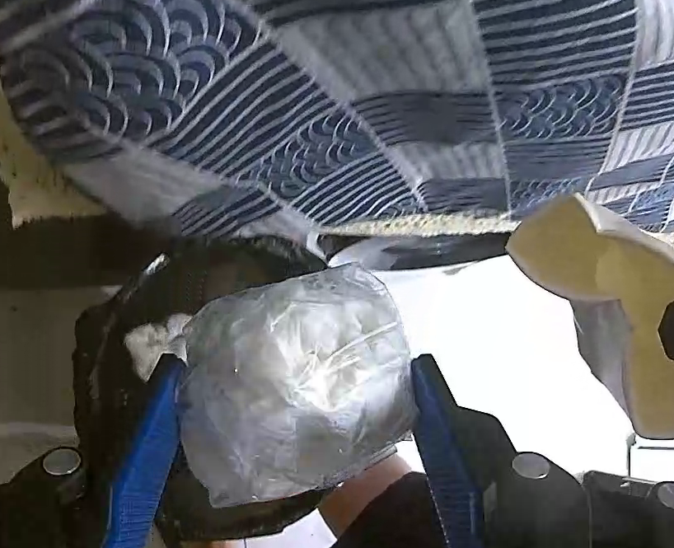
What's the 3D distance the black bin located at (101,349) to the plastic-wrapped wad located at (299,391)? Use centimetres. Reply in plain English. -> Straight-line distance, the black bin located at (101,349) to the plastic-wrapped wad located at (299,391): 30.1 centimetres.
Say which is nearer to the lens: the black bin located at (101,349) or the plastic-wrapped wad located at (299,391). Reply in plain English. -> Measured from the camera, the closer of the black bin located at (101,349) and the plastic-wrapped wad located at (299,391) is the plastic-wrapped wad.
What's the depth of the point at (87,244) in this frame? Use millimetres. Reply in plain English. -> The z-distance from the camera to the point at (87,244) is 824 millimetres.
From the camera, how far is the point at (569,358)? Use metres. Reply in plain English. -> The point at (569,358) appears at a camera distance of 1.297 metres.
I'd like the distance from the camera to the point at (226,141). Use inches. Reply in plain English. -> From the viewpoint of this photo, the point at (226,141) is 9.0 inches away.
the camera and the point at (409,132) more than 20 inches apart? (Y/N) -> N
